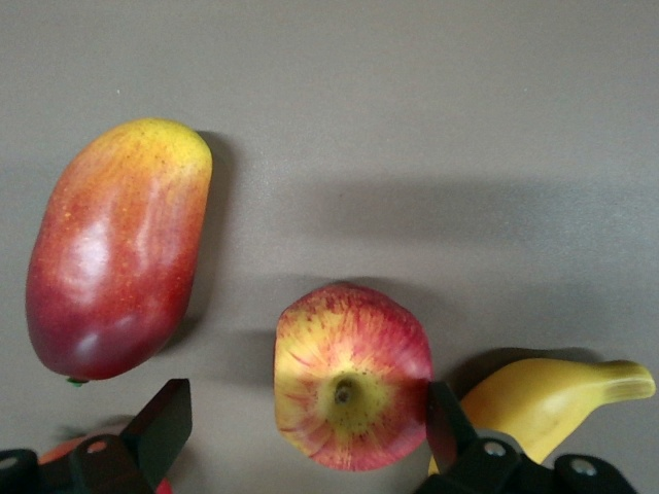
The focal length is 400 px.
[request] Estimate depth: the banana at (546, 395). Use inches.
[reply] 6.9
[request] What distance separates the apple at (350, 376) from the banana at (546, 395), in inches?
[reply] 3.8
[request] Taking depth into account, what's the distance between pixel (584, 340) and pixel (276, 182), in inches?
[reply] 6.9
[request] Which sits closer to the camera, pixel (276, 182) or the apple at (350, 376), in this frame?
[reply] apple at (350, 376)
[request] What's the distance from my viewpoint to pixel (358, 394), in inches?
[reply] 5.8
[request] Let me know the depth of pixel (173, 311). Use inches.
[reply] 6.7
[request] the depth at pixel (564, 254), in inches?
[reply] 7.7
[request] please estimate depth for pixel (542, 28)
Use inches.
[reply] 7.3
